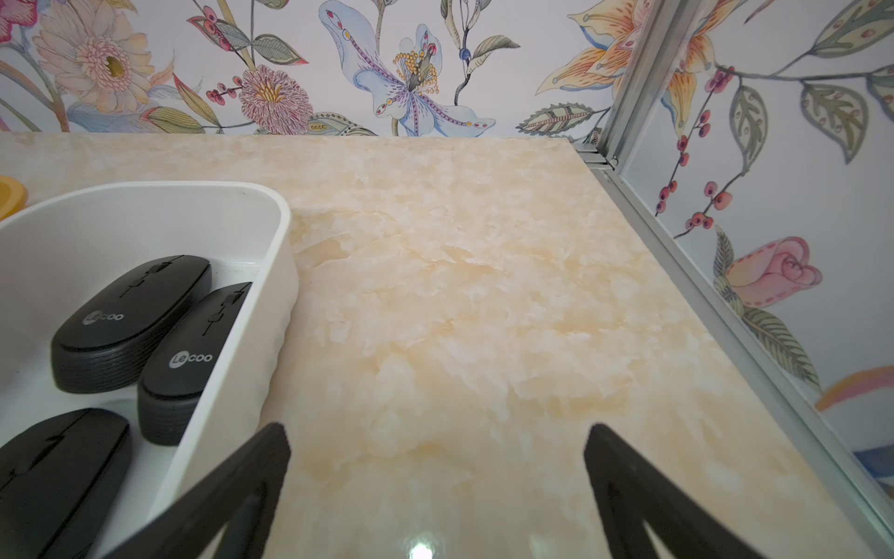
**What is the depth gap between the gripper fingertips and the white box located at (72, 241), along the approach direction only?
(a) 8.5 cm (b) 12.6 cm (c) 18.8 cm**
b

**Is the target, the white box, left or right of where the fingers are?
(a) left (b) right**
a

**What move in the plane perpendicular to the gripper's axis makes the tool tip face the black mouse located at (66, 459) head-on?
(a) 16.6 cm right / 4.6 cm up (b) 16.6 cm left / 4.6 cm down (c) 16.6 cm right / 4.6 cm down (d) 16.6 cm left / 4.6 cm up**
b

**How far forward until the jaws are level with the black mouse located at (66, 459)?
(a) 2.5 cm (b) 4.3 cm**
a

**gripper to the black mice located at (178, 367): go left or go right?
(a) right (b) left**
b

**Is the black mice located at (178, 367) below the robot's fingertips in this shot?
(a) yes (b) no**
b

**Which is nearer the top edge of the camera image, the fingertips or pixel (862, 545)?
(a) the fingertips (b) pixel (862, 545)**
a

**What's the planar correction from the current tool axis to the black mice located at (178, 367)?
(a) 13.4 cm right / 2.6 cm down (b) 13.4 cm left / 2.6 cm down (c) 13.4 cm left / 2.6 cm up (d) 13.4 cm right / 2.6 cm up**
b

